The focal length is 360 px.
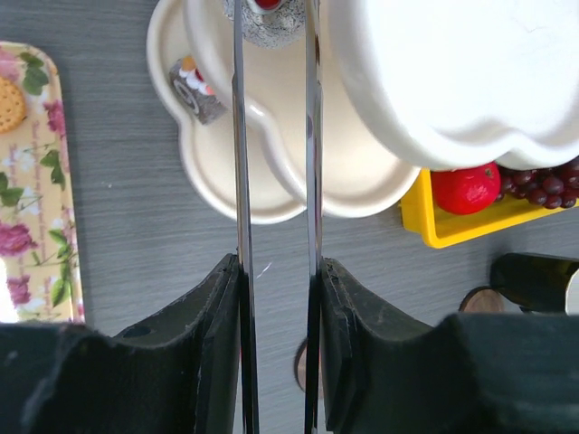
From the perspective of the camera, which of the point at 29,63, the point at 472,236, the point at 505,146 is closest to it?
the point at 505,146

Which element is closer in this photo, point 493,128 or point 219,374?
point 219,374

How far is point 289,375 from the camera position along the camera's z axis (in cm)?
41.3

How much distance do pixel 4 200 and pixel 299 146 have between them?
25.2 cm

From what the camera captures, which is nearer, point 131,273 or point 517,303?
point 131,273

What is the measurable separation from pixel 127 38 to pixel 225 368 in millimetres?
337

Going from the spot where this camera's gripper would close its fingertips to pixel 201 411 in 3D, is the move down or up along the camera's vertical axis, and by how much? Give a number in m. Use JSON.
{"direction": "down", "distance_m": 0.018}

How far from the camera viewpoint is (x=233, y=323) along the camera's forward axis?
0.316 feet

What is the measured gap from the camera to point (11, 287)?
0.300 m

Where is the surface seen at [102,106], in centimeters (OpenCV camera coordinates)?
(-17.0, -10.2, 31.8)

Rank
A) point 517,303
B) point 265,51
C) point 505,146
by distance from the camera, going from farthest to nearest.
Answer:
point 517,303 > point 265,51 > point 505,146

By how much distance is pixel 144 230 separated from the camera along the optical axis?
341mm

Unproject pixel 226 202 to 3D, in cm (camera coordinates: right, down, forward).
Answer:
(-6.4, -1.6, 35.5)

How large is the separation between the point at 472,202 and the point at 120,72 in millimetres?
399

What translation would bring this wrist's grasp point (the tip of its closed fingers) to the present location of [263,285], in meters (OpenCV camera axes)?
(-0.026, 0.055, 0.243)

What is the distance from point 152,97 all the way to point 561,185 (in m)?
0.476

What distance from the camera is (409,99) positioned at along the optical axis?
0.140 m

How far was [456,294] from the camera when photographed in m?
0.503

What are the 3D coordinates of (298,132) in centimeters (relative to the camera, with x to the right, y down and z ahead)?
(0.6, -6.0, 24.7)

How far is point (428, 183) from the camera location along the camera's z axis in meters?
0.389

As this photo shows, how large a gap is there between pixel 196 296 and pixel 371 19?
0.110 meters

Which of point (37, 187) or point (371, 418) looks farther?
point (37, 187)

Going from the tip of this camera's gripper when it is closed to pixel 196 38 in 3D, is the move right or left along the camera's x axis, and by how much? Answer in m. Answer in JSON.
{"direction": "left", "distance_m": 0.051}

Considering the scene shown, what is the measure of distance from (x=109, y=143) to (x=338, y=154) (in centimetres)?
21.1

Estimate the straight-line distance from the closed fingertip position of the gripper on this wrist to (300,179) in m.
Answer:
0.099

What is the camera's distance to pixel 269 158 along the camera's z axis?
0.235 metres

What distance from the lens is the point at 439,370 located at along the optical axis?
0.123 ft
